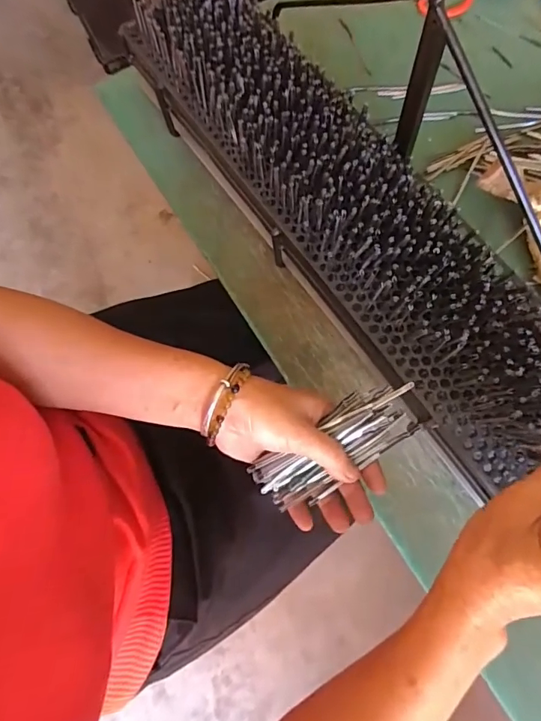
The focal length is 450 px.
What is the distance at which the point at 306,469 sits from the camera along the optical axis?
0.357 meters

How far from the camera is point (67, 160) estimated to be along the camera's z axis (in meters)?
1.312

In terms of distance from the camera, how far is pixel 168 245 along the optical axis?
122.2cm

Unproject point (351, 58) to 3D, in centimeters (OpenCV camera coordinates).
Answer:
(11.0, -40.4, 54.5)

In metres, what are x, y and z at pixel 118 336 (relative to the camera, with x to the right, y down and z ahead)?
(-0.114, -0.023, 0.359)

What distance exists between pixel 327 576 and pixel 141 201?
3.412ft

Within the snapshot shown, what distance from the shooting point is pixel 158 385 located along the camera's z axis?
0.336 meters

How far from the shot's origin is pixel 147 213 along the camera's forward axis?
4.044ft

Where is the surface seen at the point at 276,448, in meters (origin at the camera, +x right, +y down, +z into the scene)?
(0.007, 0.058, 0.333)

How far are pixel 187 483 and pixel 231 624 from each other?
5.83 inches

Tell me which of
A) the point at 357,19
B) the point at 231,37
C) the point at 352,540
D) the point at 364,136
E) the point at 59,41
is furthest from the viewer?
the point at 59,41

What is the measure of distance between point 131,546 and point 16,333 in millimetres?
196

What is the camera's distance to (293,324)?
46.9 cm

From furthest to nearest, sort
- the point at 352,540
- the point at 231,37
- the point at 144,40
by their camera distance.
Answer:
1. the point at 352,540
2. the point at 144,40
3. the point at 231,37

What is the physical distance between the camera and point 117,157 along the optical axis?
124.0 centimetres

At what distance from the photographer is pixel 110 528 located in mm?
385

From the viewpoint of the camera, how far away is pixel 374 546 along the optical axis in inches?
38.67

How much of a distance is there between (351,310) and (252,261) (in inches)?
6.24

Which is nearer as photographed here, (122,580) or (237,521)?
(122,580)

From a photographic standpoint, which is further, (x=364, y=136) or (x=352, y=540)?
(x=352, y=540)

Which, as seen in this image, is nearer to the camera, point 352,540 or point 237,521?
point 237,521

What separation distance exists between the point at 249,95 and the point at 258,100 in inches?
0.41

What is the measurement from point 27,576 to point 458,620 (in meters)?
0.235
